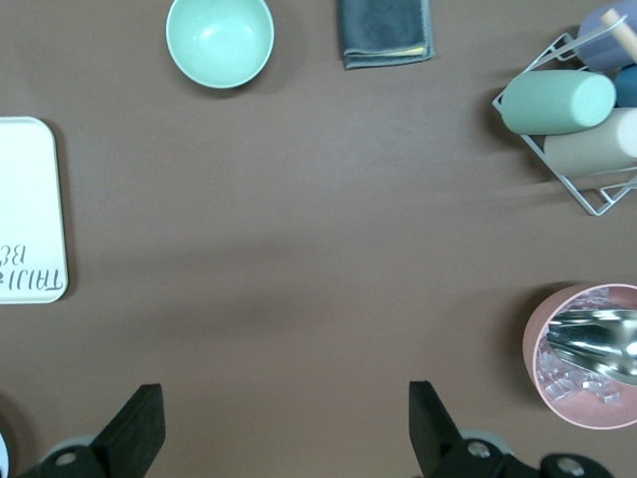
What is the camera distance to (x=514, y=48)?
0.57 meters

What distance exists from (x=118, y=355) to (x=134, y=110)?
0.36 m

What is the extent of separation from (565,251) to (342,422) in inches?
16.53

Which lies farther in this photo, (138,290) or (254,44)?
(138,290)

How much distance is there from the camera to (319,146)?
588mm

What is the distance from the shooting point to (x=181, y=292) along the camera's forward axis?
61.6 centimetres

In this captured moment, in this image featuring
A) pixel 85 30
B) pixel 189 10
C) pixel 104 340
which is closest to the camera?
pixel 189 10

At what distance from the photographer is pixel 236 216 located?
601 millimetres

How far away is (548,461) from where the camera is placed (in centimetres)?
10.0

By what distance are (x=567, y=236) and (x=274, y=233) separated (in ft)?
1.40

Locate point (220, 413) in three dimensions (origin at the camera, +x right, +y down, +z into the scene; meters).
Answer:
(-0.152, 0.270, 0.641)

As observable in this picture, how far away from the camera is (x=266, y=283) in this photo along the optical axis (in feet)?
2.01

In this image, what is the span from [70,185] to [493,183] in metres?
0.61

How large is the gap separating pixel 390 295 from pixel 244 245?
227 mm

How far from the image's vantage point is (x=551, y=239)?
60.6 centimetres

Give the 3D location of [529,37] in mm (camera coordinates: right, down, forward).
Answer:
(290, -277, 569)

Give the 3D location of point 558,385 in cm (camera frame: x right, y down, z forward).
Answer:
(33.8, 20.6, 58.4)

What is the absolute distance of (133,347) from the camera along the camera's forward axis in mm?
627

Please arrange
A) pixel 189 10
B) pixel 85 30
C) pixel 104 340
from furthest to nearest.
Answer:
pixel 104 340 → pixel 85 30 → pixel 189 10

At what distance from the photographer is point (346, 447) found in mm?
648

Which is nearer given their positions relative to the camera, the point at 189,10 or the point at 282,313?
the point at 189,10

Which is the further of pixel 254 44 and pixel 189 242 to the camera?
pixel 189 242

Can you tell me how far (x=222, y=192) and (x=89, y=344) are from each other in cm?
31.0
